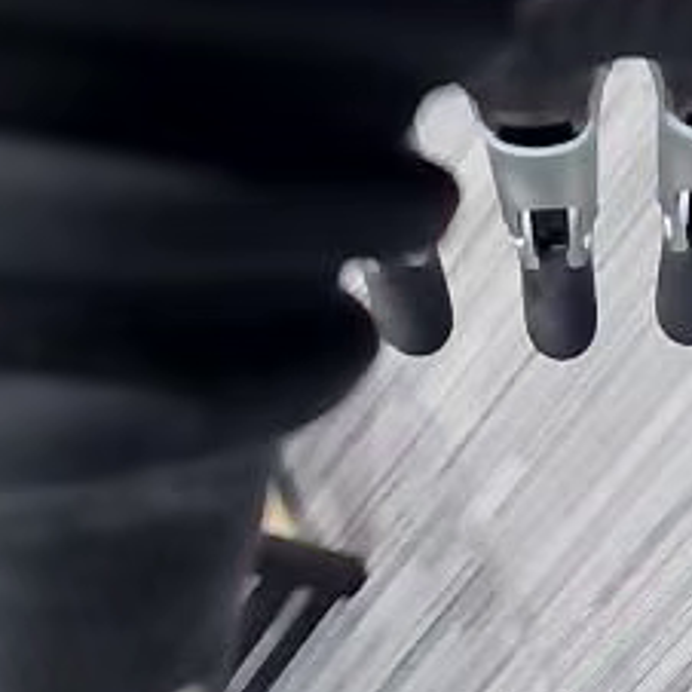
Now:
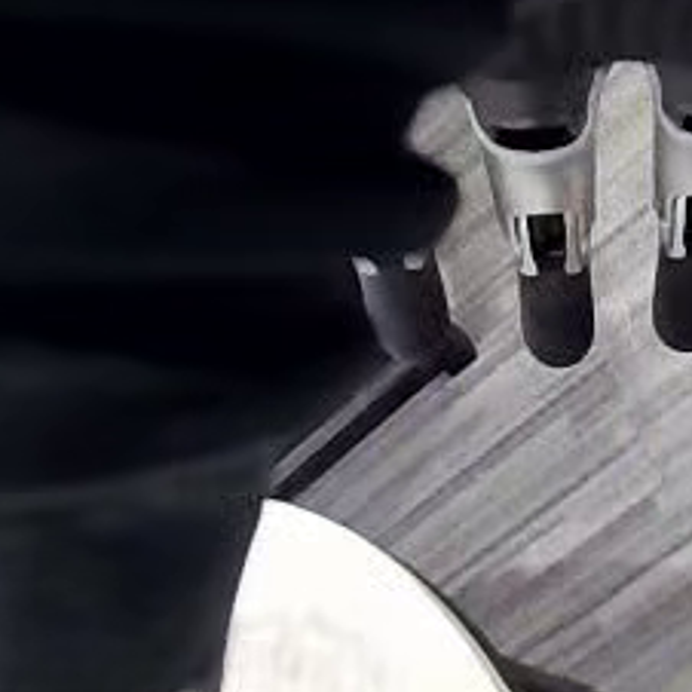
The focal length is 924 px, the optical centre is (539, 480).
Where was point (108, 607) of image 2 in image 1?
on the gripper
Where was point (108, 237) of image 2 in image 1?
on the gripper
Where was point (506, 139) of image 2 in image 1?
on the gripper
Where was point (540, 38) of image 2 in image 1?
on the gripper
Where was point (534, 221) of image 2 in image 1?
on the gripper
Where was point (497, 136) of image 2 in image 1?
on the gripper
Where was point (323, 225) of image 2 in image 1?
on the gripper
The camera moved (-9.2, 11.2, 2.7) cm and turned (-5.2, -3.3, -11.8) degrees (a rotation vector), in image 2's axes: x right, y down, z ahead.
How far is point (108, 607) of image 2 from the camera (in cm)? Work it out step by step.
Same point in image 1: it moves with the camera, so can't triangulate
Depth ≈ 6.0 cm
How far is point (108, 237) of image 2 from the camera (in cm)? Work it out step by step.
Same point in image 1: it moves with the camera, so can't triangulate
Depth ≈ 5.3 cm
